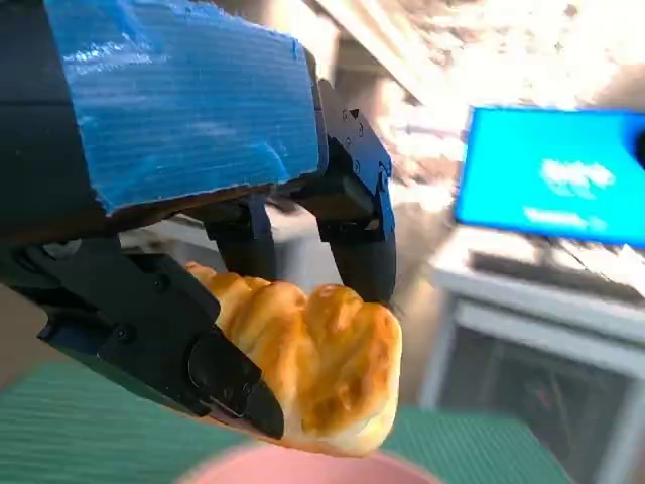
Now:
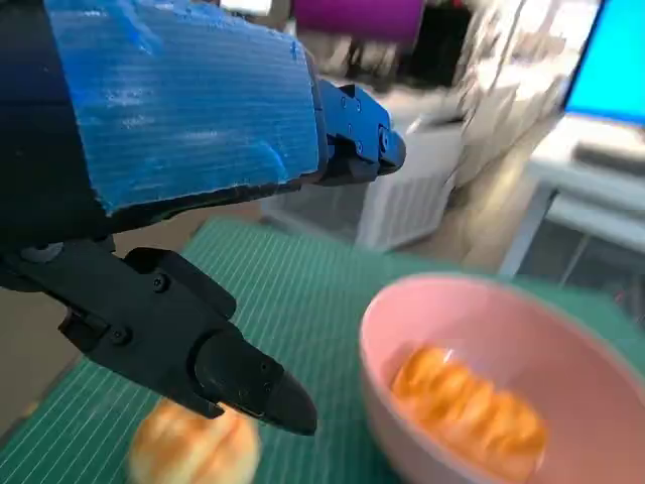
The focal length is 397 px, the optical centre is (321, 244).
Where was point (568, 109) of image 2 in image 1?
[460, 221]
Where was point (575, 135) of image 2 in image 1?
[469, 245]
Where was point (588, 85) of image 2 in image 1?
[470, 199]
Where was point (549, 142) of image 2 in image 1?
[447, 253]
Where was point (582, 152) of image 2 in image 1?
[477, 260]
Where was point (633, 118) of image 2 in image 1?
[516, 226]
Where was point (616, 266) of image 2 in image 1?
[532, 369]
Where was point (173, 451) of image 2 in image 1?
out of view
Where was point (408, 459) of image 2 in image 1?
out of view
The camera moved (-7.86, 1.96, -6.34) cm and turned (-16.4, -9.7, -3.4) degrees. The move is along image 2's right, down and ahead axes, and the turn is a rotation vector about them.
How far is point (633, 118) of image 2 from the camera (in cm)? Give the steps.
In image 1: (516, 226)
Lens distortion: small
Without the rotation = (516, 226) rotated by (16.4, 9.7, 3.4) degrees = (627, 114)
Disparity in x = 627 - 633 = -6 px, too small to triangulate
Estimated depth ≈ 99.5 cm
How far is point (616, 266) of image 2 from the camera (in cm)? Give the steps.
In image 1: (532, 369)
Lens distortion: small
Without the rotation = (532, 369) rotated by (16.4, 9.7, 3.4) degrees = (608, 273)
Disparity in x = 608 - 616 = -8 px, too small to triangulate
Estimated depth ≈ 123.7 cm
